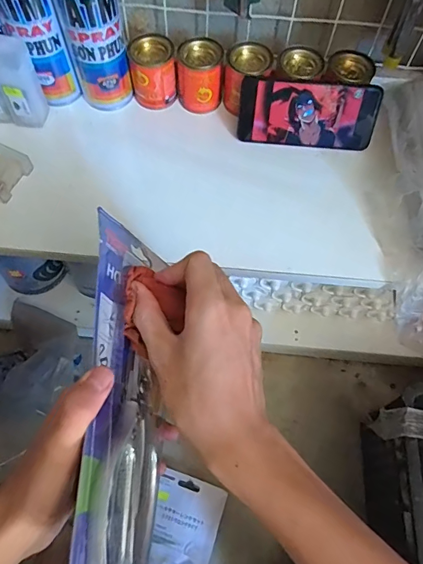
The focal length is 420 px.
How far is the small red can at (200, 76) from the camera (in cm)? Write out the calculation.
Edges: (200, 37), (200, 114)
True size across the line of sight ~ 9.6 cm
Size in the image = 114 - 37 = 77 px
Distance = focal length * true size / size in the image = 420 * 9.6 / 77 = 52.4 cm
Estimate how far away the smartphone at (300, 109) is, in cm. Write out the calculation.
Edges: (239, 109), (377, 118)
True size across the line of sight ~ 16.6 cm
Size in the image = sqrt((377 - 239)**2 + (118 - 109)**2) = 138 px
Distance = focal length * true size / size in the image = 420 * 16.6 / 138 = 50.5 cm
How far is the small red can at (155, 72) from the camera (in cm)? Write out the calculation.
Edges: (150, 33), (156, 110)
True size across the line of sight ~ 9.6 cm
Size in the image = sqrt((156 - 150)**2 + (110 - 33)**2) = 77 px
Distance = focal length * true size / size in the image = 420 * 9.6 / 77 = 52.4 cm
